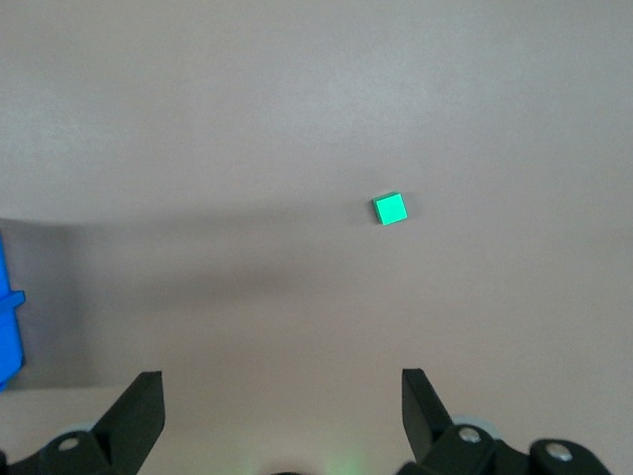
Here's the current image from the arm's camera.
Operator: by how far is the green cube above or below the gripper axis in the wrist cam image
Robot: The up/down move of the end effector in its own frame that lines it up with the green cube is 4.4 centimeters up.
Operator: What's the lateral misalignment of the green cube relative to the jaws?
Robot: The left-right offset of the green cube with respect to the end effector is 12.4 centimeters to the right.
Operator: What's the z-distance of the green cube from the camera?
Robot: The green cube lies at roughly 55.9 centimeters from the camera.
